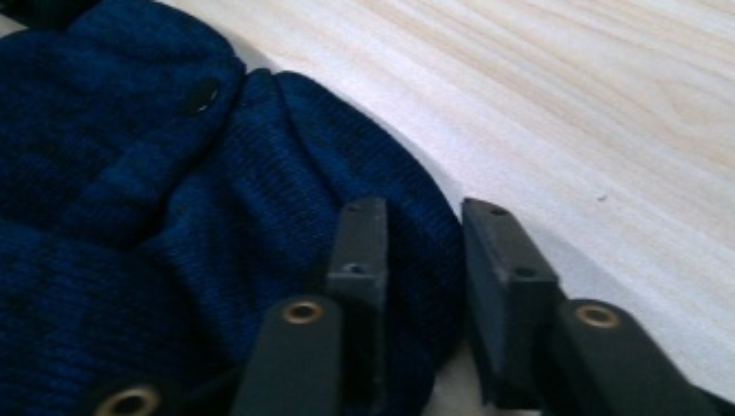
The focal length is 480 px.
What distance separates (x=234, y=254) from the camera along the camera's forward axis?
9.4cm

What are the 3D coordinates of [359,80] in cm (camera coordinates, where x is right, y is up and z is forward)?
(-0.2, 3.8, 14.0)

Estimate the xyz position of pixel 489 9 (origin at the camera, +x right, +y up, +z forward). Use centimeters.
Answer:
(3.7, 6.0, 14.2)

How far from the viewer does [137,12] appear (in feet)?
0.455

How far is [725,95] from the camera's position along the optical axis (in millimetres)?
120

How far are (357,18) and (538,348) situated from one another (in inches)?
4.58

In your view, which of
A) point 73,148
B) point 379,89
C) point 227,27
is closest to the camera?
point 73,148

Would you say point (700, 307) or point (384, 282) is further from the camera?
point (700, 307)

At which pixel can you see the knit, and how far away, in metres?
(73,212), 0.101 metres

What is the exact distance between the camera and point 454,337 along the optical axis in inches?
3.48

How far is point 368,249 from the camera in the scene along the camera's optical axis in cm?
7.8

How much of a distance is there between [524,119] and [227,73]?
7.9 cm

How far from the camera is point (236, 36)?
0.512 feet

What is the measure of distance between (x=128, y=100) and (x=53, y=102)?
0.019 meters

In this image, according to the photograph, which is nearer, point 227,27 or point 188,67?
point 188,67

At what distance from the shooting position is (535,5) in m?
0.140

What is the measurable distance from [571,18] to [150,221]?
0.408 feet

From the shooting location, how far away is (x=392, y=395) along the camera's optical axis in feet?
0.265
